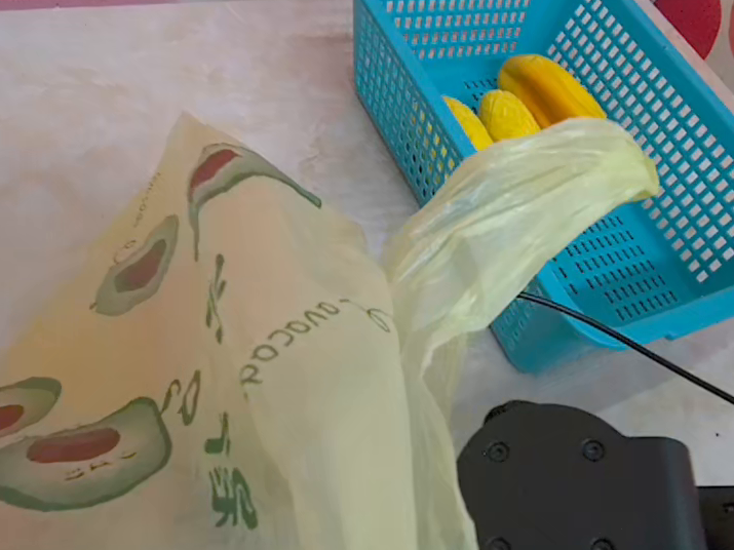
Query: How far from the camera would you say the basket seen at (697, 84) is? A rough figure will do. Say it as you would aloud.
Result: fifty-four centimetres
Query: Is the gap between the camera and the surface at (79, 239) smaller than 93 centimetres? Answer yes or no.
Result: yes
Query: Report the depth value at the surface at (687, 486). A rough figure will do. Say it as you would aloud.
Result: eighteen centimetres
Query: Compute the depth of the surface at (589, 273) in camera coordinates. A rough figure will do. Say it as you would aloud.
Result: fifty-three centimetres
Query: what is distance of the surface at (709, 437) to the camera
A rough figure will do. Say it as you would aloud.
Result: forty-eight centimetres
